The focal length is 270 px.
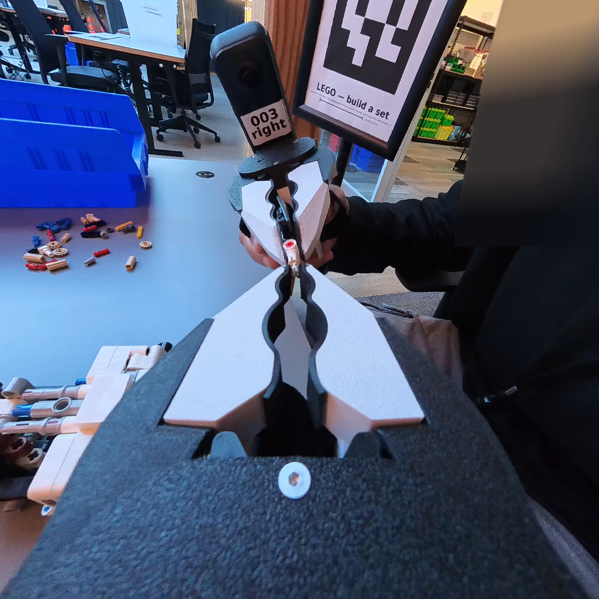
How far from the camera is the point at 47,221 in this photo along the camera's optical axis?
0.32m

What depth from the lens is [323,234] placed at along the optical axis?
25.6cm

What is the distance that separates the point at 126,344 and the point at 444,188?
3920 mm

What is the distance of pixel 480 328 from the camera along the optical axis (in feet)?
1.36

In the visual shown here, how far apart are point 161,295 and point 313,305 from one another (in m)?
0.22

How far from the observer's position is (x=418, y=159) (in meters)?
4.17

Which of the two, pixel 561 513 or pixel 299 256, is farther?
pixel 561 513

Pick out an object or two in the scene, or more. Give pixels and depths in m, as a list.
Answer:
- small pale pin (294, 262): 0.139 m
- framed sign (376, 57): 0.429 m
- blue bin (58, 143): 0.296 m

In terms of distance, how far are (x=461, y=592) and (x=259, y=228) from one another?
0.17m

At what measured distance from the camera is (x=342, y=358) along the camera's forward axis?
8.1cm

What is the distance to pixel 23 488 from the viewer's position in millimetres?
127

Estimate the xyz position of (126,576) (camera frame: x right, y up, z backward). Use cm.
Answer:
(-2.5, -4.1, -4.0)

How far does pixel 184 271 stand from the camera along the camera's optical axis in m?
0.30

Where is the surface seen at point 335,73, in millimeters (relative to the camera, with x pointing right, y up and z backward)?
(65, 409, -476)

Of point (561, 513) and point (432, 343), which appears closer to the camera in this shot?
point (561, 513)

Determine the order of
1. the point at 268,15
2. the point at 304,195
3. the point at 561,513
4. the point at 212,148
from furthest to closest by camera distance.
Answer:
1. the point at 212,148
2. the point at 268,15
3. the point at 561,513
4. the point at 304,195

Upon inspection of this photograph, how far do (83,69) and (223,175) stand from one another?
3.00m

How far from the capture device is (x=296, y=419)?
19.7 centimetres
